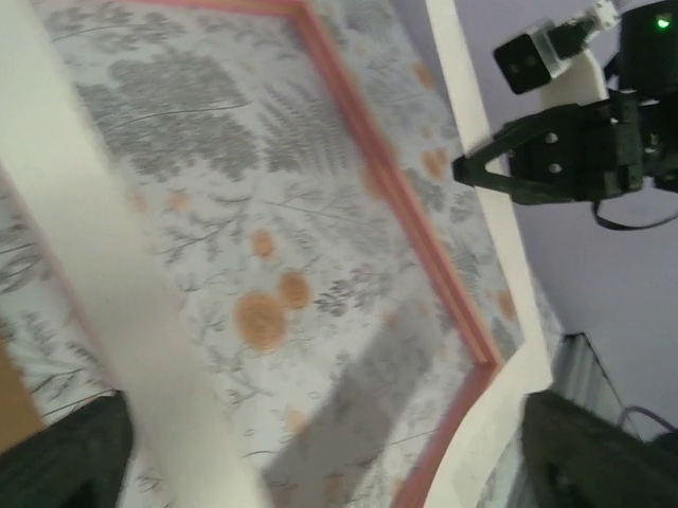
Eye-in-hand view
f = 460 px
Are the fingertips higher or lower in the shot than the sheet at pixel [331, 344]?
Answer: In the shot, the fingertips appear lower than the sheet at pixel [331, 344].
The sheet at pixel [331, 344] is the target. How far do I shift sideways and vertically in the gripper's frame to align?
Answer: The gripper should go 0.7 cm right and 12.8 cm down.
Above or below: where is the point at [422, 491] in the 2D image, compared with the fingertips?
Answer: The point at [422, 491] appears below the fingertips in the 2D image.
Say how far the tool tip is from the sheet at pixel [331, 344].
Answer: Something like 23.8 cm.
